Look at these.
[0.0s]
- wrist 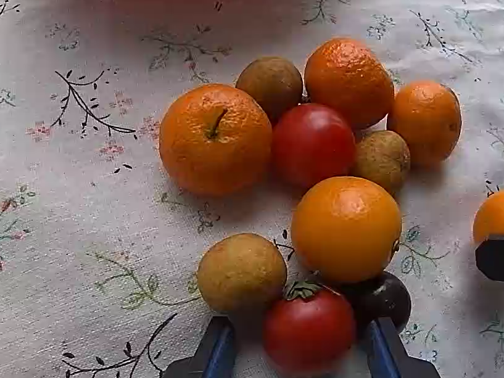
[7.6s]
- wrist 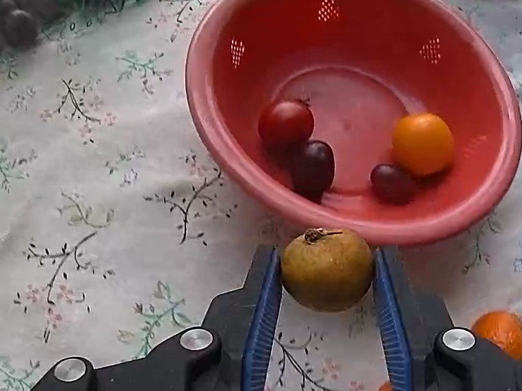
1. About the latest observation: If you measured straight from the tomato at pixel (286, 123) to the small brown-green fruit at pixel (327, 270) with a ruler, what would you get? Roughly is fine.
The actual distance between the tomato at pixel (286, 123) and the small brown-green fruit at pixel (327, 270) is close to 137mm.
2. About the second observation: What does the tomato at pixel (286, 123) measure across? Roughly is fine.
From the image, the width of the tomato at pixel (286, 123) is estimated at 33mm.
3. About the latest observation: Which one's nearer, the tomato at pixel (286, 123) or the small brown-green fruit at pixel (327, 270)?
Comparing the tomato at pixel (286, 123) with the small brown-green fruit at pixel (327, 270), the nearer to the camera is the small brown-green fruit.
